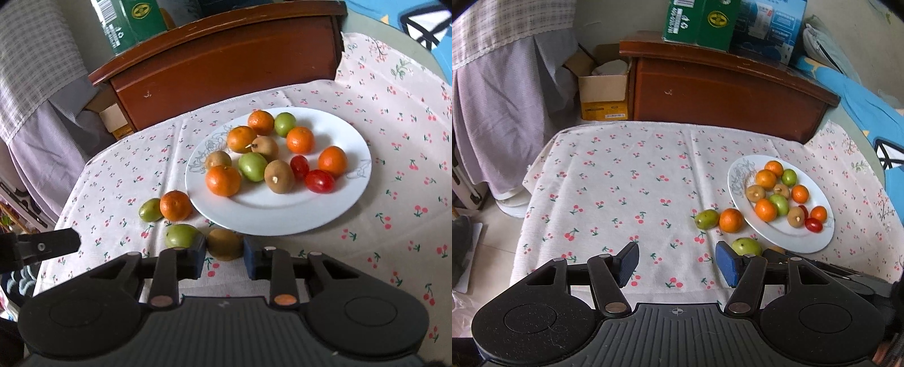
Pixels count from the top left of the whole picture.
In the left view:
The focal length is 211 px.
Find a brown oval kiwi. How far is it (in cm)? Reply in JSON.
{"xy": [225, 244], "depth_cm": 13.7}
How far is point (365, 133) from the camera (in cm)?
21.8
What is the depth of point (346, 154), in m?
0.192
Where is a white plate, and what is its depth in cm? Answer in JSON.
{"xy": [282, 219], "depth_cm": 16.4}
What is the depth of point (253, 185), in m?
0.207
